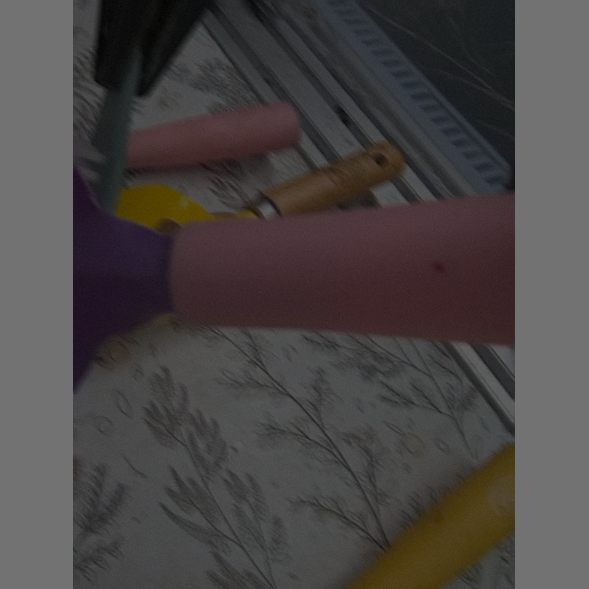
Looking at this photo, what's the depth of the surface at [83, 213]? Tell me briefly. Roughly 0.095 meters from the viewpoint.
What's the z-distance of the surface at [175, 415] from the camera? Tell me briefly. 0.238 meters.
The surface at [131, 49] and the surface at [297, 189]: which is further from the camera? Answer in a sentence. The surface at [297, 189] is the farther one.
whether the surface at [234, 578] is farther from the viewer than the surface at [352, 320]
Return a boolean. True
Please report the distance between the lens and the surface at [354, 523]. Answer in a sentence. That's 0.244 meters.
